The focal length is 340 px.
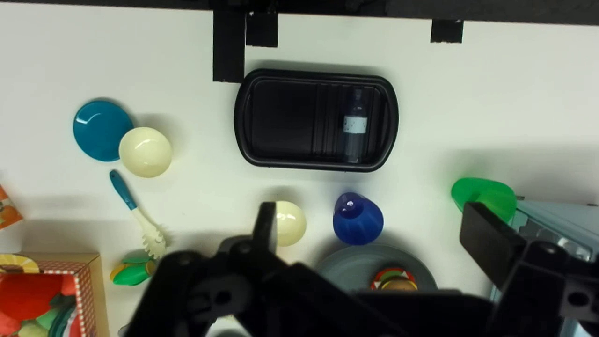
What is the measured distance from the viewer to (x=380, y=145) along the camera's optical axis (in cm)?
55.8

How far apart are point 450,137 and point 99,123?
0.575m

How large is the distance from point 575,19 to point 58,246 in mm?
1627

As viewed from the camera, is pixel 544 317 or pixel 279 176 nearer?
pixel 544 317

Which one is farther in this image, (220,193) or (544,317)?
(220,193)

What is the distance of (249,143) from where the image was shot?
0.557 meters

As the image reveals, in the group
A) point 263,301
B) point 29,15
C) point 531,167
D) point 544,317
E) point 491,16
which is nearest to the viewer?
point 544,317

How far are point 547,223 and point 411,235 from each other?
0.664 feet

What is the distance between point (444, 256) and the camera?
2.052 feet

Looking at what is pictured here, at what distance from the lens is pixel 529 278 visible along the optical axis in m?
0.092

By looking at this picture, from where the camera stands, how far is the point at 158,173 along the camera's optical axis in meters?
0.549

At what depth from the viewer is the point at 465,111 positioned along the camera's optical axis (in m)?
0.564

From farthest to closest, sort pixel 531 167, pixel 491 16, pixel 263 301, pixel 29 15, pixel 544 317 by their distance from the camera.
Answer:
pixel 491 16, pixel 531 167, pixel 29 15, pixel 263 301, pixel 544 317

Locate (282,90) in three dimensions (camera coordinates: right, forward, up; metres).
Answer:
(-0.029, 0.542, 0.124)

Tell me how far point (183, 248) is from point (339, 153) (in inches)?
12.78

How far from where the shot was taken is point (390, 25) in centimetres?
53.0

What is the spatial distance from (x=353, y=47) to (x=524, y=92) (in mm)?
290

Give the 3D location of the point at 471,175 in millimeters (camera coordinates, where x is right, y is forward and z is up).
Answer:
(292, 590, -12)

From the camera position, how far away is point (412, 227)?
61.1cm

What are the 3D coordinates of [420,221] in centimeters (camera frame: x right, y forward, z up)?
(21.2, 60.8, -9.3)

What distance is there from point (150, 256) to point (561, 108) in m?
0.739

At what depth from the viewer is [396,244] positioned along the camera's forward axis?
61.8 cm

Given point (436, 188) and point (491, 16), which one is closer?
point (436, 188)
